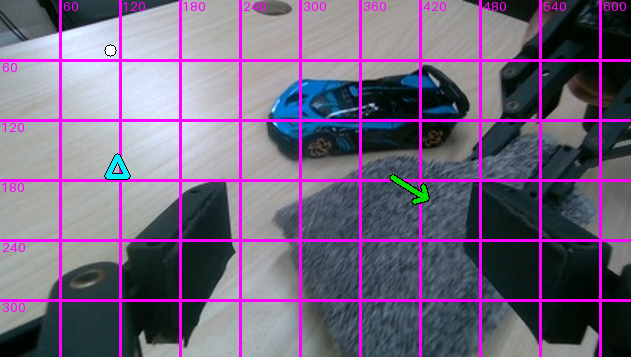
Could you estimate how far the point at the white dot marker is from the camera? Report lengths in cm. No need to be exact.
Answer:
31cm
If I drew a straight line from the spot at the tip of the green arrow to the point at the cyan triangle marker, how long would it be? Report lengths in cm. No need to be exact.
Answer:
20cm
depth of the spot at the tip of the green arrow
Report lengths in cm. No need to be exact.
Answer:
16cm
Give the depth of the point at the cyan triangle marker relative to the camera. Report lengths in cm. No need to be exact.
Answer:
22cm
